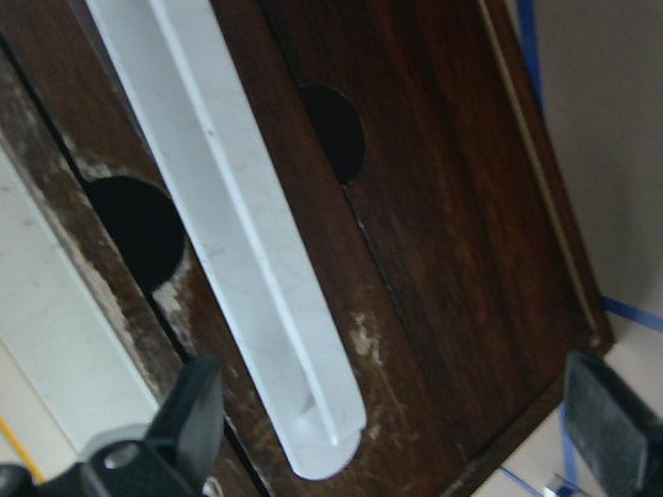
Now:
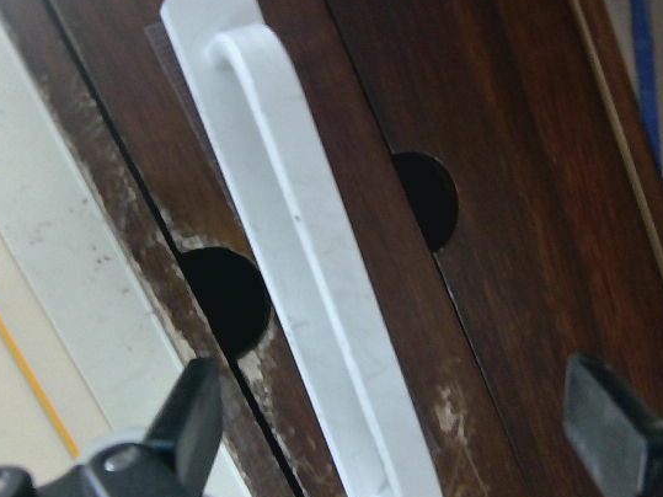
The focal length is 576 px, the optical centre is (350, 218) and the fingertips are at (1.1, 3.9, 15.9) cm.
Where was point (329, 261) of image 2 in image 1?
[244, 176]
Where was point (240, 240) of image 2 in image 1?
[149, 168]
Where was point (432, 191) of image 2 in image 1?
[339, 125]
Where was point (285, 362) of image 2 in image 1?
[203, 291]
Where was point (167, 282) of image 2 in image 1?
[74, 210]
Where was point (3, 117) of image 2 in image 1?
out of view
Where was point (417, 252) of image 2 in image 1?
[327, 184]
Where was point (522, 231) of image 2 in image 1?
[423, 165]
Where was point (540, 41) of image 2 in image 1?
out of view
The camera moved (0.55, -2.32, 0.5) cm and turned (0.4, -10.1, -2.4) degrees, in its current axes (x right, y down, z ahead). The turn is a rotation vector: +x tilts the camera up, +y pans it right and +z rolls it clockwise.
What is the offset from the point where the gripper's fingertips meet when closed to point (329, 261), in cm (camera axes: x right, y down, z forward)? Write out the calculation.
In image 1: (244, 176)
Lens distortion: small
Without the rotation = (244, 176) rotated by (-0.4, 10.1, 2.4) degrees = (348, 178)
Parallax in y = 178 - 261 = -83 px
Pixels from centre = 178 - 218 = -40 px
Depth = (focal length * move down - pixels from centre * move ahead) / parallax = (576 * (-2.32) - (-40) * 0.5) / (-83) = (-1336.32 - (-20)) / (-83) = -1316.32 / (-83) = 15.9 cm
Right of the camera = (x - centre x) * depth / focal length = (329 - 350) * 15.9 / 576 = -0.6 cm
Down from the camera = (y - centre y) * depth / focal length = (261 - 218) * 15.9 / 576 = 1.2 cm
From the fingertips = (right, down, depth) - fingertips = (-0.6, 1.2, 15.9) - (1.1, 3.9, 15.9) = (-1.7, -2.7, 0.0) cm
Between the fingers? no
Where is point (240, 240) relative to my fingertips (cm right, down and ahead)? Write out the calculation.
In image 1: (149, 168)
Lens distortion: small
Without the rotation = (149, 168) rotated by (-0.4, 10.1, 2.4) degrees = (259, 168)
Parallax in y = 168 - 240 = -72 px
Pixels from centre = 168 - 218 = -50 px
Depth = (focal length * move down - pixels from centre * move ahead) / parallax = (576 * (-2.32) - (-50) * 0.5) / (-72) = (-1336.32 - (-25)) / (-72) = -1311.32 / (-72) = 18.2 cm
Right of the camera = (x - centre x) * depth / focal length = (240 - 350) * 18.2 / 576 = -3.5 cm
Down from the camera = (y - centre y) * depth / focal length = (240 - 218) * 18.2 / 576 = 0.7 cm
From the fingertips = (right, down, depth) - fingertips = (-3.5, 0.7, 18.2) - (1.1, 3.9, 15.9) = (-4.6, -3.2, 2.3) cm
Between the fingers? no
